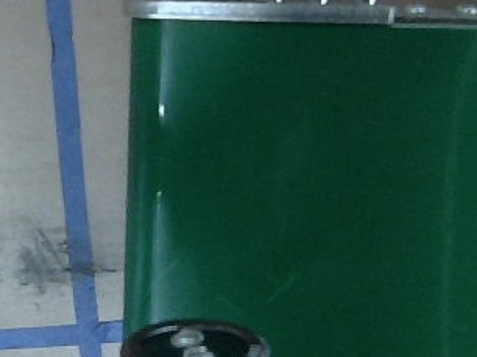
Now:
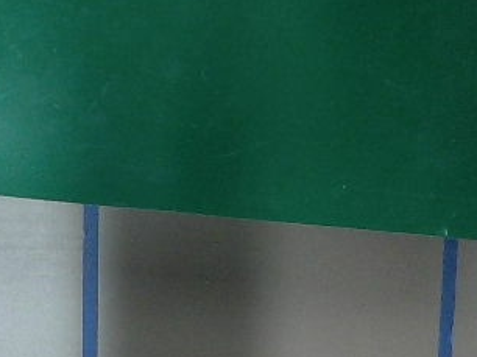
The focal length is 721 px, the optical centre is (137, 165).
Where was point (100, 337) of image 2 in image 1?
out of view
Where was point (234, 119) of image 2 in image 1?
out of view
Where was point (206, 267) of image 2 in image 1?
out of view
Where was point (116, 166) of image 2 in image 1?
out of view
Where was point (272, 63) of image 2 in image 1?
out of view
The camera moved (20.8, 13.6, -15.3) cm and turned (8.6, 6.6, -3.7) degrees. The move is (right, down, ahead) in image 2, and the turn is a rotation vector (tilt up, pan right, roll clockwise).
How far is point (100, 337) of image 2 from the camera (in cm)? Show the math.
Match in image 1: out of view, so can't triangulate
Depth ≈ 48.2 cm
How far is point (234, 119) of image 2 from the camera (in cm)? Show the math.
Match in image 1: out of view, so can't triangulate
Depth ≈ 40.4 cm
